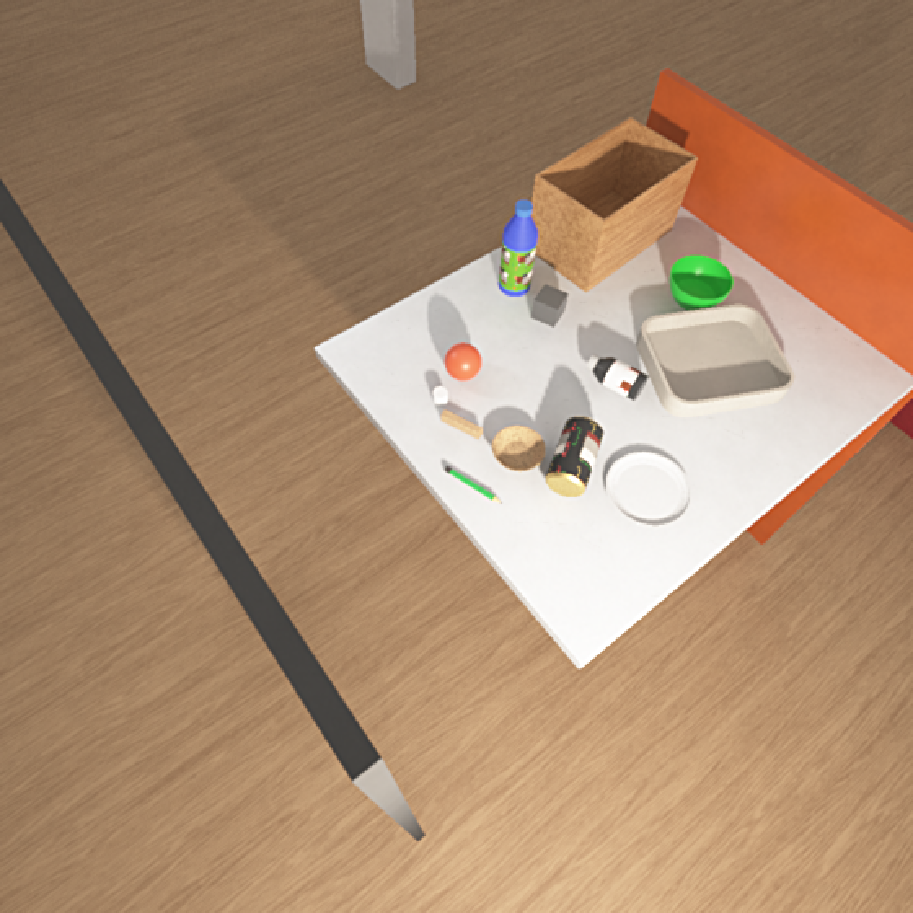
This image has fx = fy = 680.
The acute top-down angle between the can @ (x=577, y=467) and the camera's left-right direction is 69 degrees.
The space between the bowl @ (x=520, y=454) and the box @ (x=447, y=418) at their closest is 3 centimetres.
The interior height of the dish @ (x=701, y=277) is 5 centimetres.
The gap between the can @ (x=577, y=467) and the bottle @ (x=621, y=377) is 10 centimetres.
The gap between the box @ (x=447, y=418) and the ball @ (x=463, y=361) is 6 centimetres.
